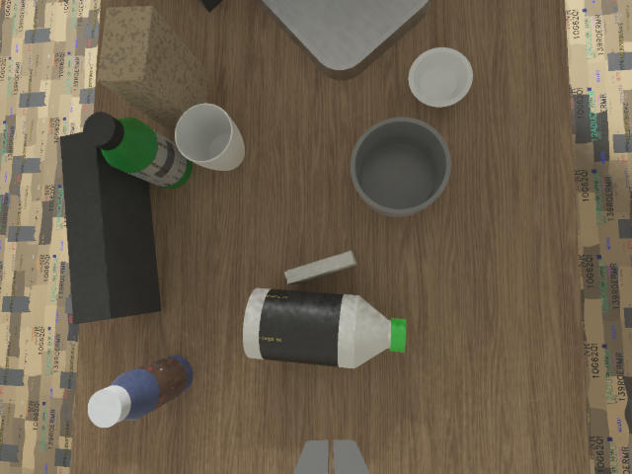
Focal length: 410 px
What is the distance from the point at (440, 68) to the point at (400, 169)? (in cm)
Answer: 11.5
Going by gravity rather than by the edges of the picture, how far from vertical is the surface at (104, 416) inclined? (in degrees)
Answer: 90
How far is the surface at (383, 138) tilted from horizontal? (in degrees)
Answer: 83
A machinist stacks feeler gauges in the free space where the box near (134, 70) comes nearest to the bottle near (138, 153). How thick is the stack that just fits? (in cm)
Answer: 1.8
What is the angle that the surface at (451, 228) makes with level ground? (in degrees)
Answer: 0
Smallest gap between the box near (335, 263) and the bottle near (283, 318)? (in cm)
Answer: 0.6
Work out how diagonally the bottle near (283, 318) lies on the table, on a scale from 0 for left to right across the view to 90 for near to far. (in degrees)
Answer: 4
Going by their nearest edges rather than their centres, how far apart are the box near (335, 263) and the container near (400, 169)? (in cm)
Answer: 4.5
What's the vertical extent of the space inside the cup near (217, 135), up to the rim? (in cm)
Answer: 6.1
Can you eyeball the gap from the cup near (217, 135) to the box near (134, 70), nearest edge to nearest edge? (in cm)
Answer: 0.7
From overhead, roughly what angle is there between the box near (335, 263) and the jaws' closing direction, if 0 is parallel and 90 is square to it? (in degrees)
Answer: 16
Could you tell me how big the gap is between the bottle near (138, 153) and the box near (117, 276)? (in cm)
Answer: 0.4
